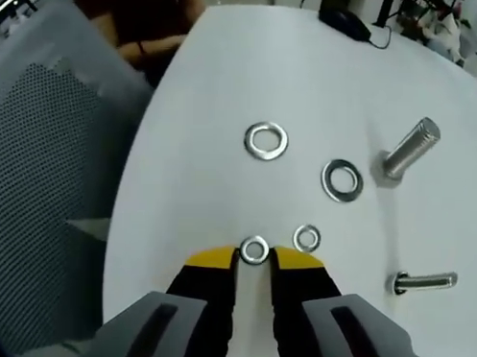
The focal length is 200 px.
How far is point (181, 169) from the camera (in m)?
0.153
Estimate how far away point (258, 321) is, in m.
0.099
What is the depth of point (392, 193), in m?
0.140
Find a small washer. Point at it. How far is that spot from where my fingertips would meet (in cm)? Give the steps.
Where the fingertips would meet: pixel (253, 252), depth: about 12.5 cm
Small washer: pixel (261, 154), depth: about 15.7 cm
Forward = object depth - fingertip depth = 15.7 - 12.5 = 3.2 cm
Right of the fingertips: about 0.7 cm
Down from the fingertips: about -6.5 cm
Distance = sqrt(forward^2 + right^2 + down^2) = sqrt(3.2^2 + 0.7^2 + (-6.5)^2) = 7.3 cm
